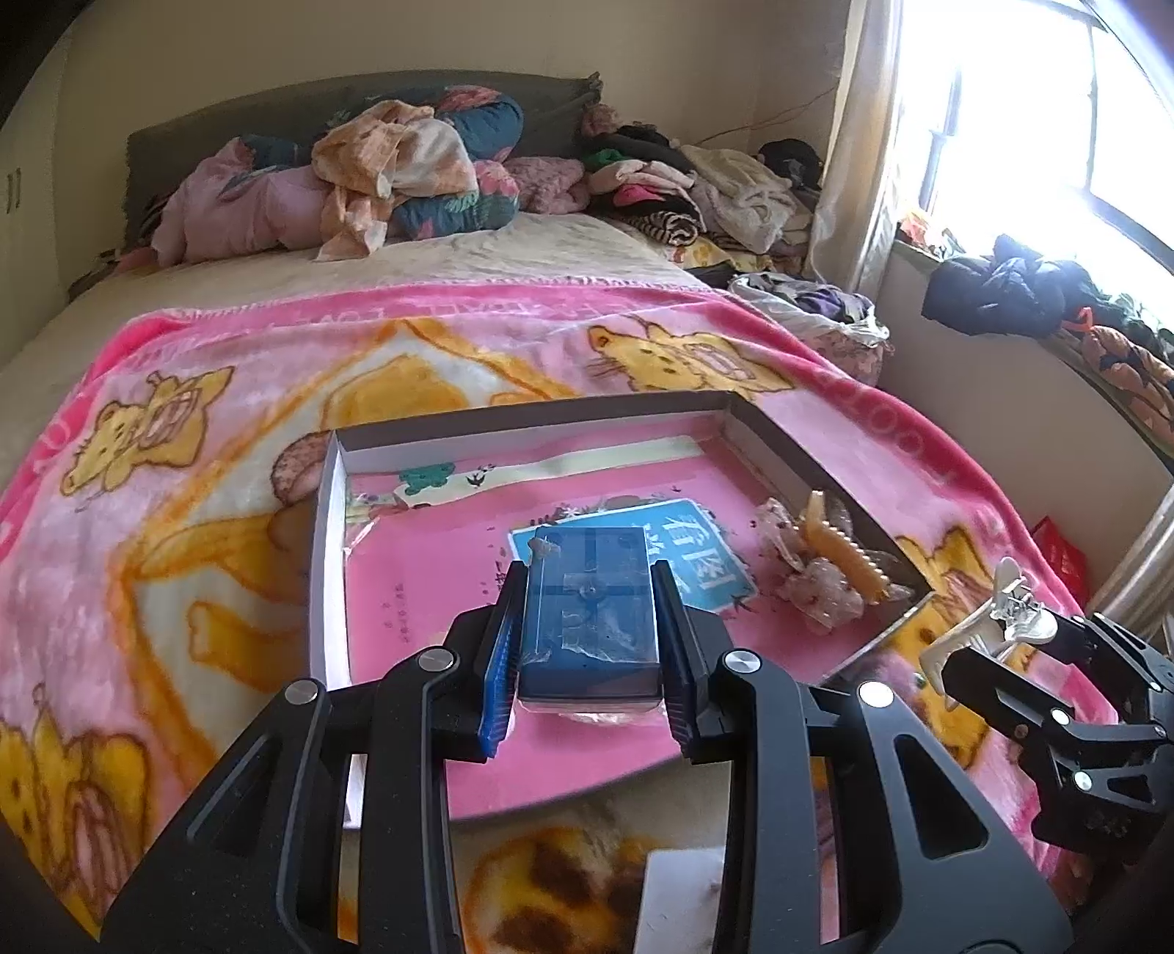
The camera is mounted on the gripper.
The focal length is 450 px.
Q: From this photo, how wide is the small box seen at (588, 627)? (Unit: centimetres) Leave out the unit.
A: 2.7
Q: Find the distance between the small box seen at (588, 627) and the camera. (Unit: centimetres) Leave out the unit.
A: 8.9
